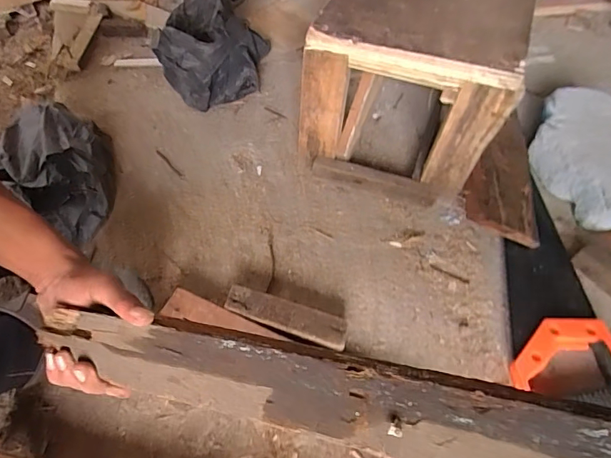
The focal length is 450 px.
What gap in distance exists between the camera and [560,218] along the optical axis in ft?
2.096

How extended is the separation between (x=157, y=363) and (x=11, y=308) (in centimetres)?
24.2

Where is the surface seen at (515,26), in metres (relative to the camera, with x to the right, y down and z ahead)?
(0.222, -0.218, 0.501)

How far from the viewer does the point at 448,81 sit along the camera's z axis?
0.485 metres

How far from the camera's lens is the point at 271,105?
74.2cm

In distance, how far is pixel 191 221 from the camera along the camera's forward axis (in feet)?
1.967

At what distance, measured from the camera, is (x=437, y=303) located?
0.558m

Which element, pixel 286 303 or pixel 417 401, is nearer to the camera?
pixel 417 401

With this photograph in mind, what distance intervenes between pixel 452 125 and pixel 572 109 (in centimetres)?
24.8

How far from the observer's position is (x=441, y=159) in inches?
22.84

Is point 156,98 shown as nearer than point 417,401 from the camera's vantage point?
No

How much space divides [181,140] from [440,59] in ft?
1.284

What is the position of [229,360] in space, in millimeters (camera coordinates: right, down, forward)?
(-58, 98, 334)

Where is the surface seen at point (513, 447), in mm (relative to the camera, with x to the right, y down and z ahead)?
(130, 139, 309)

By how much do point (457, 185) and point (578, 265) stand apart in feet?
0.552

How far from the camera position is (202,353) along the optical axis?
1.103 ft

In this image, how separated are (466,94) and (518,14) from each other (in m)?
0.115

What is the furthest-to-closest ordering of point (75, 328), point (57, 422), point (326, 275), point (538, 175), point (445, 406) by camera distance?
1. point (538, 175)
2. point (326, 275)
3. point (57, 422)
4. point (75, 328)
5. point (445, 406)

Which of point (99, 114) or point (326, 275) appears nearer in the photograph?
point (326, 275)

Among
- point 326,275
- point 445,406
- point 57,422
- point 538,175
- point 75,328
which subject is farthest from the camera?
point 538,175

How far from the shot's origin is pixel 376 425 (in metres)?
0.322

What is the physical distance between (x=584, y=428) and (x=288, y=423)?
18.6 cm

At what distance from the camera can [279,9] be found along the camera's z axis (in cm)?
90.2
